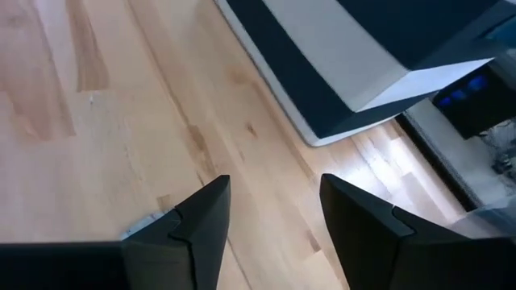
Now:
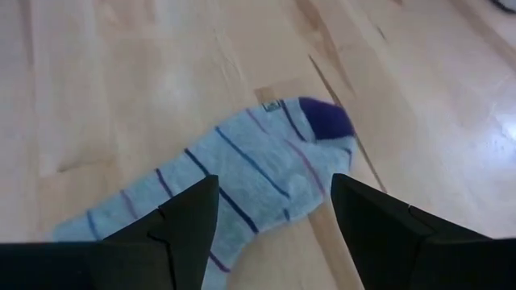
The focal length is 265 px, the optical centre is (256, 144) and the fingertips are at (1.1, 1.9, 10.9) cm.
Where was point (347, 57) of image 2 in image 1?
[221, 171]
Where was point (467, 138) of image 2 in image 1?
[286, 225]
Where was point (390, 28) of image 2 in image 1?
[248, 153]
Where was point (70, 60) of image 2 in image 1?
out of view
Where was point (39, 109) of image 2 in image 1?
out of view
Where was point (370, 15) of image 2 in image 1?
[237, 144]
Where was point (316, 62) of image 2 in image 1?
[200, 175]
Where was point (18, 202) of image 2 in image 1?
out of view
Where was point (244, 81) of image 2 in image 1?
[149, 191]
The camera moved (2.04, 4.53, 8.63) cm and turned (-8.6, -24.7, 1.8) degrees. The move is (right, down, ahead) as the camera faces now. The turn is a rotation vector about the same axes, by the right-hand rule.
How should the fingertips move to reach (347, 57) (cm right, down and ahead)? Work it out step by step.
In image 1: (221, 171)
Lens distortion: small
Corrected for the turn = (221, 171) rotated by (8.6, 24.7, -1.8) degrees = (338, 130)
Shift in y = 130 − 57 = 73 px
Pixels from centre = 130 − 144 = -14 px
Depth = (focal length × move down − pixels from centre × move ahead) ÷ shift = (265 × 4.53 − (-14) × 8.63) ÷ 73 = (1200.45 − (-120.82)) ÷ 73 = 1321.27 ÷ 73 = 18.1 cm
Right of the camera = (x − centre x) × depth ÷ focal length = (347 − 256) × 18.1 ÷ 265 = 6.2 cm
Down from the camera = (y − centre y) × depth ÷ focal length = (57 − 144) × 18.1 ÷ 265 = -5.9 cm
From the fingertips = (right, down, depth) − fingertips = (6.2, -5.9, 18.1) − (1.1, 1.9, 10.9) = (5.1, -7.8, 7.2) cm
Between the fingers? no
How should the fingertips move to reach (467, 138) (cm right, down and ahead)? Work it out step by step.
In image 1: (286, 225)
Lens distortion: small
Corrected for the turn = (286, 225) rotated by (8.6, 24.7, -1.8) degrees = (415, 189)
Shift in x = 415 − 467 = -52 px
Pixels from centre = 415 − 256 = 159 px
Depth = (focal length × move right − pixels from centre × move ahead) ÷ shift = (265 × 2.04 − 159 × 8.63) ÷ (-52) = (540.6 − 1372.17) ÷ (-52) = -831.57 ÷ (-52) = 16.0 cm
Right of the camera ≈ 13.0 cm
Down from the camera ≈ -0.4 cm
From the fingertips = (right, down, depth) − fingertips = (13.0, -0.4, 16.0) − (1.1, 1.9, 10.9) = (11.9, -2.3, 5.1) cm
Between the fingers? no
